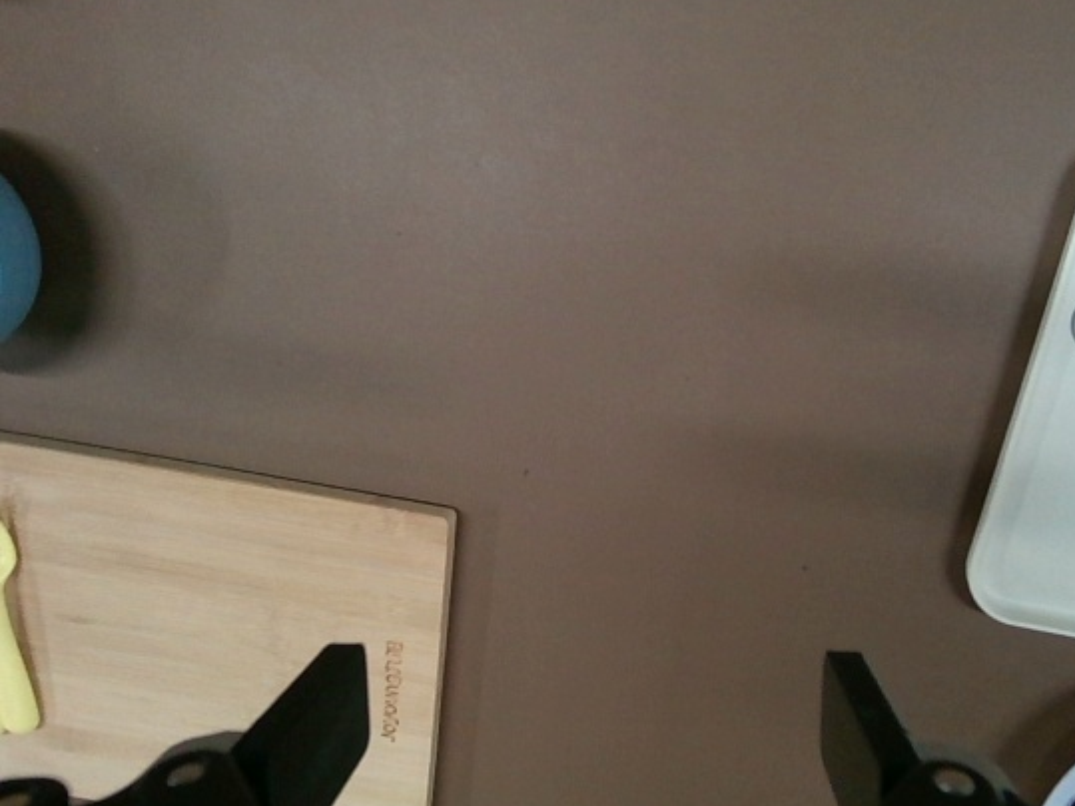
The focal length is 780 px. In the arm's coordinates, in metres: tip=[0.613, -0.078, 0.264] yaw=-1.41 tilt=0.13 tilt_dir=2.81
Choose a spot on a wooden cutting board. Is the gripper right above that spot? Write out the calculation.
Wooden cutting board: pixel (174, 591)
Going straight down, the gripper lands at: (655, 416)
Offset right in the picture: about -0.288 m
Offset up in the picture: about -0.103 m
Picture right, in the arm's axes = (cos(yaw), sin(yaw)) = (cos(-1.41), sin(-1.41)) = (0.160, -0.987)
Picture up, in the arm's axes = (-sin(yaw), cos(yaw)) = (0.987, 0.160)
Move = offset right * picture right + offset up * picture up = -0.288 * (0.160, -0.987) + (-0.103) * (0.987, 0.160) = (-0.148, 0.268) m
Target = tip + move = (0.613, -0.078) + (-0.148, 0.268) = (0.465, 0.190) m
Distance to move = sqrt((-0.148)^2 + 0.268^2) = 0.306 m
Lined up (within 0.02 m)? 0.306 >= 0.02, so no
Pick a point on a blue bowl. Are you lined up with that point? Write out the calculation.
Blue bowl: pixel (20, 248)
Going straight down, the gripper lands at: (655, 416)
Offset right in the picture: about -0.319 m
Offset up in the picture: about 0.097 m
Picture right, in the arm's axes = (cos(yaw), sin(yaw)) = (cos(-1.41), sin(-1.41)) = (0.160, -0.987)
Picture up, in the arm's axes = (-sin(yaw), cos(yaw)) = (0.987, 0.160)
Move = offset right * picture right + offset up * picture up = -0.319 * (0.160, -0.987) + 0.097 * (0.987, 0.160) = (0.045, 0.330) m
Target = tip + move = (0.613, -0.078) + (0.045, 0.330) = (0.658, 0.252) m
Distance to move = sqrt(0.045^2 + 0.330^2) = 0.333 m
Lined up (within 0.02 m)? 0.333 >= 0.02, so no
